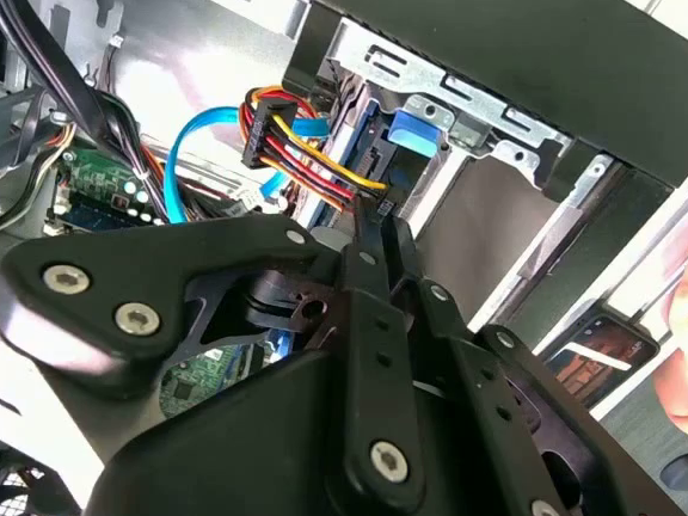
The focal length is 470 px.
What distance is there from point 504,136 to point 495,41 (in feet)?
0.122

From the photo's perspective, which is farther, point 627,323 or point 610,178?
point 627,323

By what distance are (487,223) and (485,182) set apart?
35 mm

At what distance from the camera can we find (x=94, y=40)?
23.3 centimetres

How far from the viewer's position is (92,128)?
21.1cm

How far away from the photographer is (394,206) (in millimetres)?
176

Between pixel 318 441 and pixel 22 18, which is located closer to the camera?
pixel 318 441

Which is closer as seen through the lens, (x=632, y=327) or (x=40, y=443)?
(x=40, y=443)

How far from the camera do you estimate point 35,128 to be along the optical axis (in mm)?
238

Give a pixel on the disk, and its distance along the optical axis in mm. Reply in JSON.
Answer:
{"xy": [418, 128], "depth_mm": 157}

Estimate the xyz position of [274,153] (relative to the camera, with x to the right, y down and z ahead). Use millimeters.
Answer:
(-24, -36, 164)

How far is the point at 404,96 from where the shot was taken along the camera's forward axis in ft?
0.508

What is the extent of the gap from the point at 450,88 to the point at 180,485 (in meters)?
0.128

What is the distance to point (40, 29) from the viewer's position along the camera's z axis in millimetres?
172

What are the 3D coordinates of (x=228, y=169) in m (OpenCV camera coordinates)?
(-0.080, -0.062, 0.329)

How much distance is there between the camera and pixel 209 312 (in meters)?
0.096

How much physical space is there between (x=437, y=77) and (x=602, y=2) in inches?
1.84

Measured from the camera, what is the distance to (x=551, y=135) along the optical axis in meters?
0.150
